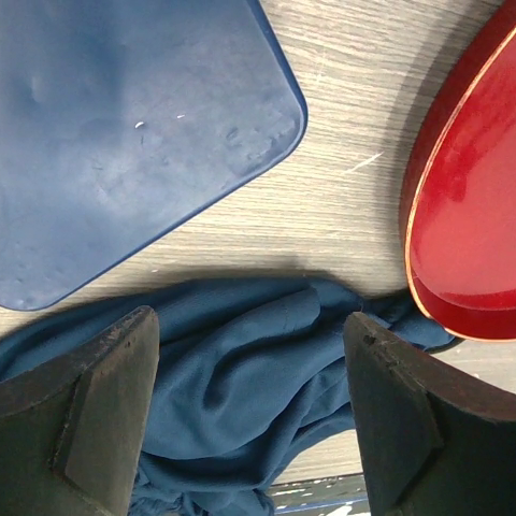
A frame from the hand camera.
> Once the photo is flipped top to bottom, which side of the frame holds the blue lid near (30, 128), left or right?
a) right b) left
b
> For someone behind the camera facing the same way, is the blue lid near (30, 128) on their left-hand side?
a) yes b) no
a
